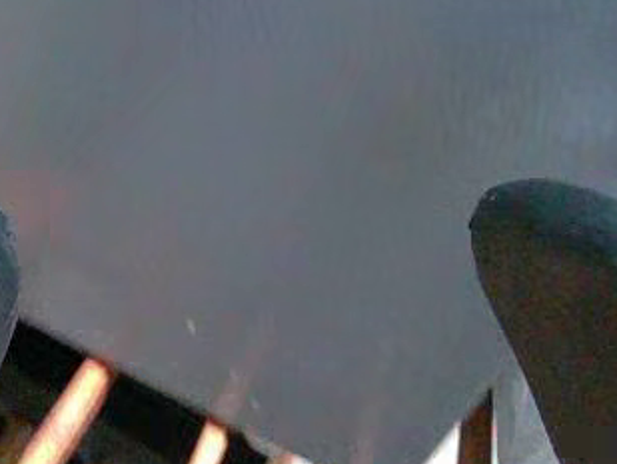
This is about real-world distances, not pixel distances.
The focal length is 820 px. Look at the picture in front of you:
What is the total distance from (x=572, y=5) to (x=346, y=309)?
104 millimetres

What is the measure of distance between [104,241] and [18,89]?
2.13 inches

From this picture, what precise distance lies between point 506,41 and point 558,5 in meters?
0.01

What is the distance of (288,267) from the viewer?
0.774 ft

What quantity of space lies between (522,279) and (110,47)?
14.6 cm

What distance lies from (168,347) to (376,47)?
4.95 inches

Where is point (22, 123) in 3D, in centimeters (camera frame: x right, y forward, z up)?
(-8.4, 22.9, 3.1)

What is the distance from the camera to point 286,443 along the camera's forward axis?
0.28 meters

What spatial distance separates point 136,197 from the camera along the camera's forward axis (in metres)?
0.23

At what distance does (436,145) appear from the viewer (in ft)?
0.67

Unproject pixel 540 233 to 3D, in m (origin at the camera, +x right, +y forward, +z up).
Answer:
(0.024, 0.091, 0.000)

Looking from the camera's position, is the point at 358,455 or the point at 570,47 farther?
the point at 358,455

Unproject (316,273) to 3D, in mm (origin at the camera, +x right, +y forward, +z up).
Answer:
(2, 235, -12)

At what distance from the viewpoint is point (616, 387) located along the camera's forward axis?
0.263 feet

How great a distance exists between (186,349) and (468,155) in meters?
0.11

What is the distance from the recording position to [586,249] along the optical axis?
0.273 ft

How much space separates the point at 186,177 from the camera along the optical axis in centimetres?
22.6

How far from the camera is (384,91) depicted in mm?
199

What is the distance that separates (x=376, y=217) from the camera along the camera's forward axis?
0.722 feet
